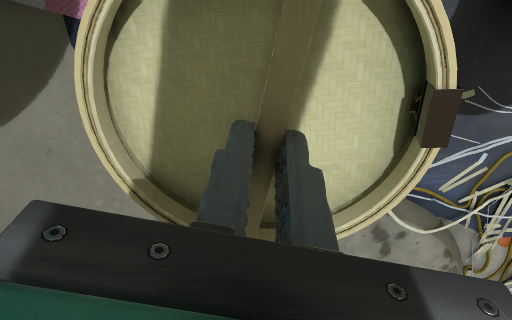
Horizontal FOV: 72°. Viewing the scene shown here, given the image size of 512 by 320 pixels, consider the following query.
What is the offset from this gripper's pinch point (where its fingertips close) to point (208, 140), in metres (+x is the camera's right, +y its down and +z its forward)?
(-0.034, -0.004, 0.053)

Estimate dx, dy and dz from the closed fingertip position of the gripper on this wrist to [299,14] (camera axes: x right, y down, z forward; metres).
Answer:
(0.011, -0.045, -0.038)

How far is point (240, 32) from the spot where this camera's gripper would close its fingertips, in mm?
62

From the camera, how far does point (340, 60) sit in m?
0.186

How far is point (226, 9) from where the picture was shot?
17.6 cm

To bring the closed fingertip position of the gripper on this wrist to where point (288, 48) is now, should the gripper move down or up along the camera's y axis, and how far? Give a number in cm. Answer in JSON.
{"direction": "up", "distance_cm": 3.5}

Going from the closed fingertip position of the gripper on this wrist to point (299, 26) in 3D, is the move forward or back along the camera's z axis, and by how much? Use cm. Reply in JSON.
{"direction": "back", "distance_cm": 3.6}

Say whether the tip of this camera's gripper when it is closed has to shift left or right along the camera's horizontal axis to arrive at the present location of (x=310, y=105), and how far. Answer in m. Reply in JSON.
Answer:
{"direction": "right", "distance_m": 0.027}

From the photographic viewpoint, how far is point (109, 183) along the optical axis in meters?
0.471

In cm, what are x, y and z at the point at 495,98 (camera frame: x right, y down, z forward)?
(26.5, -6.8, 38.6)

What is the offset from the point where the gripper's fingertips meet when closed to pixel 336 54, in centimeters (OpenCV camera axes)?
(3.8, -4.8, 2.0)

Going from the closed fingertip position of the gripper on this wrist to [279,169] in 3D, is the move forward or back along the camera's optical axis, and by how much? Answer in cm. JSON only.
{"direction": "back", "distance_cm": 1.9}

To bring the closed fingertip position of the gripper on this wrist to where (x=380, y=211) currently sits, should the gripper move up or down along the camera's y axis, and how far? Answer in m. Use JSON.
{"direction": "down", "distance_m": 0.038}

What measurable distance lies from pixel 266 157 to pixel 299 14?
0.204ft

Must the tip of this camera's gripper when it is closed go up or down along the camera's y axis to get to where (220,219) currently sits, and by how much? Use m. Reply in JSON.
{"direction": "down", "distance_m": 0.025}

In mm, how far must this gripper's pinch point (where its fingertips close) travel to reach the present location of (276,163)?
12

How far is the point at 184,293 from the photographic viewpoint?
64 mm

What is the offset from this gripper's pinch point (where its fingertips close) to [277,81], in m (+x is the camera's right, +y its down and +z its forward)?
(0.004, -0.024, -0.024)
